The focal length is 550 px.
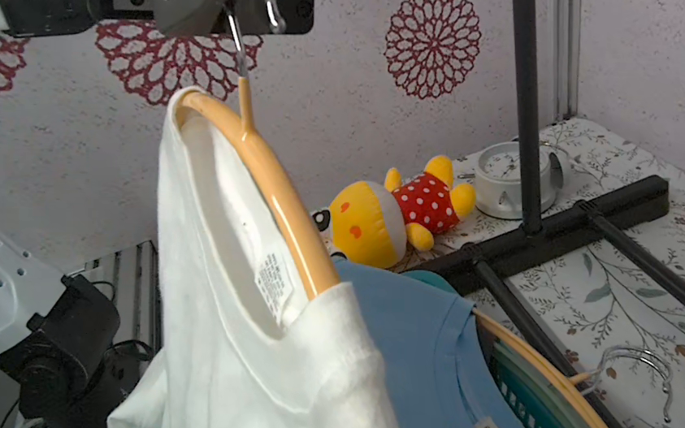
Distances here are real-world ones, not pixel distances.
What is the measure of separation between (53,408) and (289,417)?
16.35 inches

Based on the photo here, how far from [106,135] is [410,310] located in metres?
0.53

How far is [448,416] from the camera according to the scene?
1.189ft

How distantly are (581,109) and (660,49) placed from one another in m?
0.22

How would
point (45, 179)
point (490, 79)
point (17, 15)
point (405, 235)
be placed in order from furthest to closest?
1. point (490, 79)
2. point (45, 179)
3. point (405, 235)
4. point (17, 15)

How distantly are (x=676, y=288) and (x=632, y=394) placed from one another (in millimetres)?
120

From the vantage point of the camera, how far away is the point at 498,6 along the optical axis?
84.1 cm

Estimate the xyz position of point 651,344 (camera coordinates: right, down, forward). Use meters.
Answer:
(0.303, 0.118, 0.514)

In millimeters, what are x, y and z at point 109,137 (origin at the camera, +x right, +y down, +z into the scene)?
(-312, -100, 774)

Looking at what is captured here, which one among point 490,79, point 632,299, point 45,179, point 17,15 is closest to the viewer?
point 17,15

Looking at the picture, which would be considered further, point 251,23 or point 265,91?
point 265,91

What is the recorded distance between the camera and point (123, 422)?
1.474 feet

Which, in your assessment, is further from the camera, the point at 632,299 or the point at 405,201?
the point at 405,201

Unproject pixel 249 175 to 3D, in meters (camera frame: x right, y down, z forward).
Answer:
(-0.033, -0.014, 0.204)

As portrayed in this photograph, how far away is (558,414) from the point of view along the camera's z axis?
355 mm

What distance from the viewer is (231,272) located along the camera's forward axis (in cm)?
20.7

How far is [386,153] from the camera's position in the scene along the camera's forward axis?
90.4cm

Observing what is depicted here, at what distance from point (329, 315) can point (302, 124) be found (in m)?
0.71

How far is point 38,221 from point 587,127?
843 millimetres

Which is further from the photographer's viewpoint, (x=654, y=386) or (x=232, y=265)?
(x=654, y=386)

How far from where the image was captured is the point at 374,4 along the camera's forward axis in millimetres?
786

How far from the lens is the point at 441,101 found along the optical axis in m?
0.89

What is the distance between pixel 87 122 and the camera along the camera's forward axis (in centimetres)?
75.6
